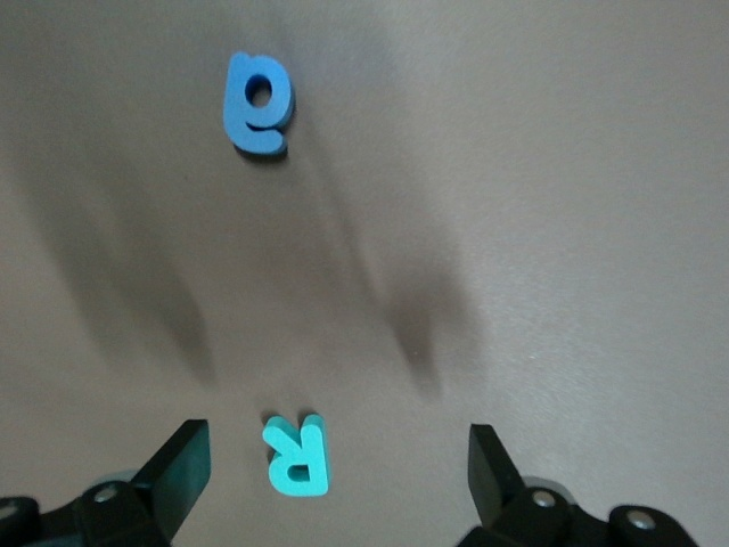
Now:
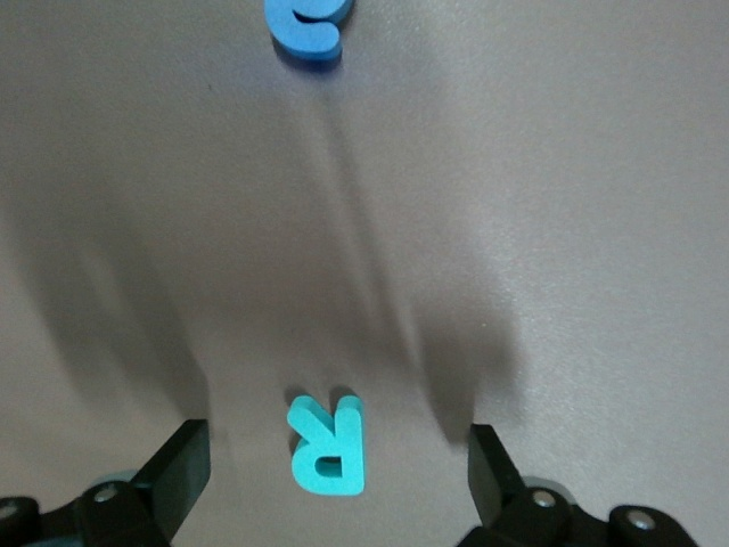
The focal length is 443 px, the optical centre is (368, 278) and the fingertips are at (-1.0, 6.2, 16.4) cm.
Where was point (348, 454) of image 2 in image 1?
[314, 462]
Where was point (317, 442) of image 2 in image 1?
[288, 454]
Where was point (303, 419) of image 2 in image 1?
[275, 436]
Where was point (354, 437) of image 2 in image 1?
[317, 448]
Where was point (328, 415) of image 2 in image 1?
[296, 431]
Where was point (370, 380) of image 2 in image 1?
[329, 399]
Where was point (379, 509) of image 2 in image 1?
[344, 506]
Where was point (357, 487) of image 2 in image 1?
[322, 488]
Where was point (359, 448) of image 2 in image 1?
[322, 457]
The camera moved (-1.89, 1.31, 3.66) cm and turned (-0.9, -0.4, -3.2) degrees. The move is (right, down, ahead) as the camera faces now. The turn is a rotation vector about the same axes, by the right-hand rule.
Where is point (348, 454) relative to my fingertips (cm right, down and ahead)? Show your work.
Same point in image 1: (314, 462)
Lens distortion: small
Corrected for the turn = (314, 462) rotated by (0.9, 0.4, 3.2) degrees = (308, 451)
Disparity in x = 308 - 348 = -40 px
Pixels from centre = 308 - 368 = -60 px
Depth = (focal length * move right - pixels from centre * move ahead) / disparity = (443 * (-1.89) - (-60) * 3.66) / (-40) = (-837.27 - (-219.6)) / (-40) = -617.67 / (-40) = 15.4 cm
Right of the camera = (x - centre x) * depth / focal length = (348 - 368) * 15.4 / 443 = -0.7 cm
Down from the camera = (y - centre y) * depth / focal length = (454 - 278) * 15.4 / 443 = 6.1 cm
Offset = (right, down, depth) - fingertips = (-0.7, 6.1, 15.4) - (-1.0, 6.2, 16.4) = (0.3, -0.1, -1.0) cm
Would the fingertips close on that exact spot? yes
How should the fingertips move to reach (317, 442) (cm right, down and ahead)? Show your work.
Same point in image 1: (288, 454)
Lens distortion: small
Corrected for the turn = (288, 454) rotated by (0.9, 0.4, 3.2) degrees = (282, 441)
Disparity in x = 282 - 317 = -35 px
Pixels from centre = 282 - 368 = -86 px
Depth = (focal length * move right - pixels from centre * move ahead) / disparity = (443 * (-1.89) - (-86) * 3.66) / (-35) = (-837.27 - (-314.76)) / (-35) = -522.51 / (-35) = 14.9 cm
Right of the camera = (x - centre x) * depth / focal length = (317 - 368) * 14.9 / 443 = -1.7 cm
Down from the camera = (y - centre y) * depth / focal length = (442 - 278) * 14.9 / 443 = 5.5 cm
Offset = (right, down, depth) - fingertips = (-1.7, 5.5, 14.9) - (-1.0, 6.2, 16.4) = (-0.7, -0.7, -1.5) cm
Would the fingertips close on that exact spot? yes
